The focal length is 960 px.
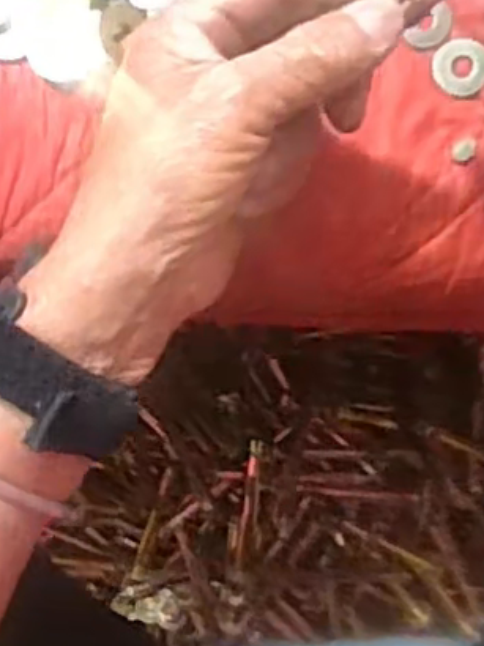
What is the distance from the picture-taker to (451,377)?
71.2 cm

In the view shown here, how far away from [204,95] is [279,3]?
0.05 meters

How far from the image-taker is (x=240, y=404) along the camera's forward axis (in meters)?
0.64

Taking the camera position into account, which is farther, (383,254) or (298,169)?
(383,254)

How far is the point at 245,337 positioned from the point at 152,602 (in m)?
0.20

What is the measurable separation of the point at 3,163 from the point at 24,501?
139 millimetres

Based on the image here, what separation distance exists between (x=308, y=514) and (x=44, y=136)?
0.36 m

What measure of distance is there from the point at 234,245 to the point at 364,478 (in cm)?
36.1

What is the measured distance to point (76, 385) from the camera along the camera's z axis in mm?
282

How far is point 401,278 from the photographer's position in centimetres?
39.2

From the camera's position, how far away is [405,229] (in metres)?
0.39

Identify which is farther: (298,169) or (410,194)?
(410,194)

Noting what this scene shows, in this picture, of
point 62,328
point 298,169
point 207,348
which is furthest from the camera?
point 207,348

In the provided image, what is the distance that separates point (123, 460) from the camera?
2.199 feet

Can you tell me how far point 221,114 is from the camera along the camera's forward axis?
10.89 inches

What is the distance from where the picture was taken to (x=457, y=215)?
1.271 ft

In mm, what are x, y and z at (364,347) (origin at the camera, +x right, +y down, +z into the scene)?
(84, 18, 683)

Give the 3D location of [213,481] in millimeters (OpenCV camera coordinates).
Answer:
(-19, 106, 637)

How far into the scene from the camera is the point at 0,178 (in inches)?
14.40

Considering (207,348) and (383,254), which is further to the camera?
(207,348)

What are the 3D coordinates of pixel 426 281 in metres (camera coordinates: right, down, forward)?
(0.071, -0.016, 0.392)

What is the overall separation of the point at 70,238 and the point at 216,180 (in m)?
0.05

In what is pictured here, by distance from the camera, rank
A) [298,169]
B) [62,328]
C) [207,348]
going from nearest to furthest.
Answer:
[62,328] → [298,169] → [207,348]
